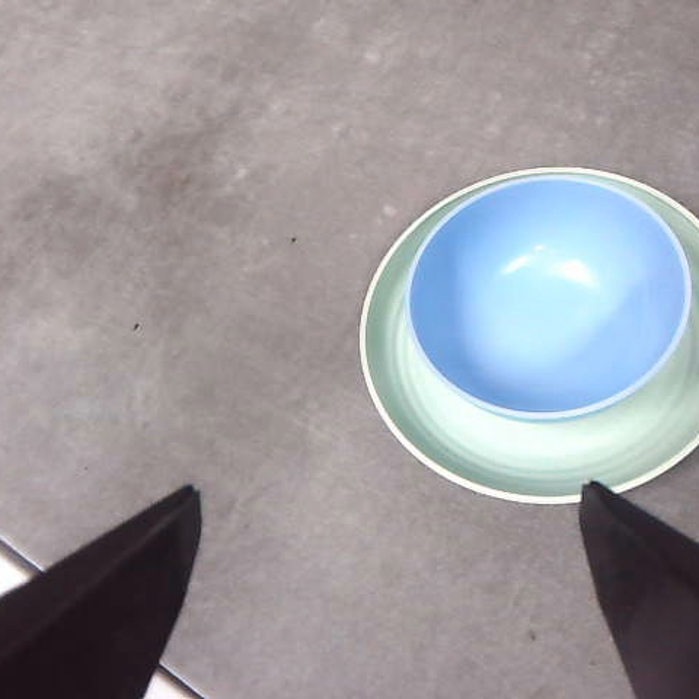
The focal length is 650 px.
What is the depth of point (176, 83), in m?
0.551
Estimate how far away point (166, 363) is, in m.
0.430
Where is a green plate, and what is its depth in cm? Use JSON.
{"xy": [622, 444], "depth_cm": 33.5}
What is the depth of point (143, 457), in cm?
40.4
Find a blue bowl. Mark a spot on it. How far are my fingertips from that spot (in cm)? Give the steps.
Where the fingertips would meet: at (395, 505), depth ~ 12.3 cm
Blue bowl: at (551, 287), depth ~ 38.8 cm
Forward = object depth - fingertip depth = 38.8 - 12.3 = 26.5 cm
Right of the fingertips ~ 9.4 cm
Down from the fingertips ~ -6.5 cm
Distance = sqrt(forward**2 + right**2 + down**2) = sqrt(26.5**2 + 9.4**2 + (-6.5)**2) = 28.9 cm
